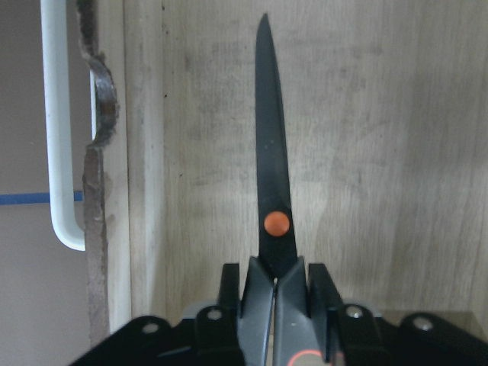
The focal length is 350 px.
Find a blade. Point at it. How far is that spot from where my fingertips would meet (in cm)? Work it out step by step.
Where the fingertips would meet: pixel (273, 310), depth ≈ 16.0 cm
Blade: pixel (277, 249), depth ≈ 13.7 cm
Forward = object depth − fingertip depth = 13.7 − 16.0 = -2.3 cm
Right of the fingertips ≈ 0.0 cm
Down from the fingertips ≈ -3.2 cm
Straight-line distance = √(forward² + right² + down²) = √((-2.3)² + 0.0² + (-3.2)²) = 3.9 cm
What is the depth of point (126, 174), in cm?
18.0
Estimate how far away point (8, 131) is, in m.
0.328
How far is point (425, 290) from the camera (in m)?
0.224
